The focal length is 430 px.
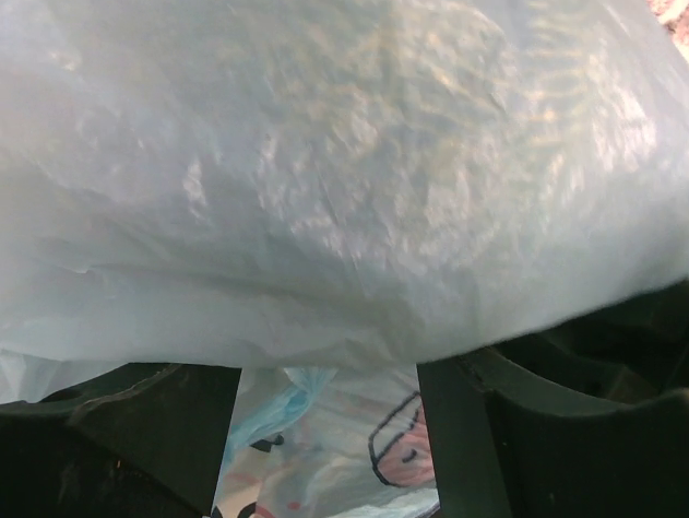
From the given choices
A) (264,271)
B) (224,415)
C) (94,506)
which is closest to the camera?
(94,506)

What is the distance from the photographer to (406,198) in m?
0.085

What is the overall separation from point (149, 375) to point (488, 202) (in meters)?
0.079

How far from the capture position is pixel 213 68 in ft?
0.273

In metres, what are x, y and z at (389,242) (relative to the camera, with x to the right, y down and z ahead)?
(0.009, -0.003, 0.085)

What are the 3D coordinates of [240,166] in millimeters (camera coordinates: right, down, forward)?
(-20, -18, 82)

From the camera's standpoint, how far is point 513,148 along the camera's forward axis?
92 millimetres

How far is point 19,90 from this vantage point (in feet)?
0.257

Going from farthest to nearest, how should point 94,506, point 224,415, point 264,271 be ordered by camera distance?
point 224,415
point 264,271
point 94,506

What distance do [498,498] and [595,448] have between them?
0.100 ft

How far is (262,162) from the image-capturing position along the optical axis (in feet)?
0.270

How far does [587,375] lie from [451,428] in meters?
0.069

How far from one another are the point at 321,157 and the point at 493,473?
6.4 centimetres

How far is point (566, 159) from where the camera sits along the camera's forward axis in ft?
0.315

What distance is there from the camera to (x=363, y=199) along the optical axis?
83 millimetres

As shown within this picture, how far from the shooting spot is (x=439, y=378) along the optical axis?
0.365 ft

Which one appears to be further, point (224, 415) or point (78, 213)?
point (224, 415)

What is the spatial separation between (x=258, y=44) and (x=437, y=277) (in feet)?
0.193

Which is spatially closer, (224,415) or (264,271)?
(264,271)

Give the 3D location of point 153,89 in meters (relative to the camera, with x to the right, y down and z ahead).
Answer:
(-0.037, -0.032, 0.082)

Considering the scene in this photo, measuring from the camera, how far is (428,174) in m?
0.085

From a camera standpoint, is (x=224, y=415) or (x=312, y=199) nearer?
(x=312, y=199)

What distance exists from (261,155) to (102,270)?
1.64 inches
